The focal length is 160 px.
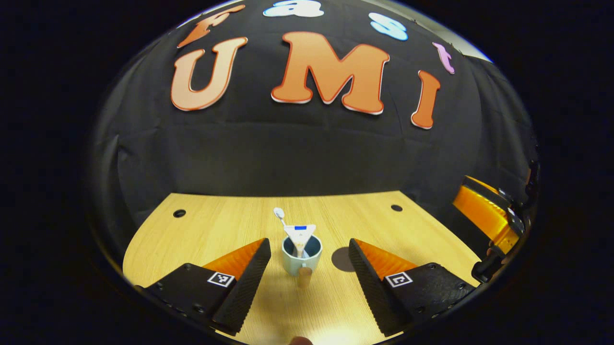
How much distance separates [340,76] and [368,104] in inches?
5.71

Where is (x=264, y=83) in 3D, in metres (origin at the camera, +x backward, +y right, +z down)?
(-0.390, -0.137, -0.330)

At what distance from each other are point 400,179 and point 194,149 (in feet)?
2.90

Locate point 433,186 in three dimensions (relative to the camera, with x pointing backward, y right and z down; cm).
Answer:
(-67.2, 73.6, 7.4)

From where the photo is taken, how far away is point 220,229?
425 mm

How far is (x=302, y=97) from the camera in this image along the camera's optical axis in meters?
0.43

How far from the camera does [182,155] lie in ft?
1.52

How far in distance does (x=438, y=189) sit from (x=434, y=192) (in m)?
0.04

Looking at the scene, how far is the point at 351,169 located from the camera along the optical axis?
0.58 m

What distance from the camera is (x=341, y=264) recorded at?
333mm

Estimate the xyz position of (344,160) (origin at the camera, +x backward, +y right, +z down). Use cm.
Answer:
(-55.5, 13.8, -6.4)

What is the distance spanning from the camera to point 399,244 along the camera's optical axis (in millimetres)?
397

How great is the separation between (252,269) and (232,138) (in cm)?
48.9

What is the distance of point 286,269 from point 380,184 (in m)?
0.54

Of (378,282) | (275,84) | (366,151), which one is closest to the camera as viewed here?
(378,282)

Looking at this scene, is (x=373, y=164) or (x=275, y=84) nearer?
(x=275, y=84)

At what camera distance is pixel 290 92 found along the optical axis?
0.41 m

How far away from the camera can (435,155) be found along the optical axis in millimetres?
578

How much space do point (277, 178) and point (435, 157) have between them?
0.78m

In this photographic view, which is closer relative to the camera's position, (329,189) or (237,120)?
(237,120)

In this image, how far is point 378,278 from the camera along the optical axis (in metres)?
0.07

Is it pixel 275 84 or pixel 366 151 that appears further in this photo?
pixel 366 151

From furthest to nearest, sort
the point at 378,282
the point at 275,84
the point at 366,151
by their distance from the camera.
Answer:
the point at 366,151
the point at 275,84
the point at 378,282
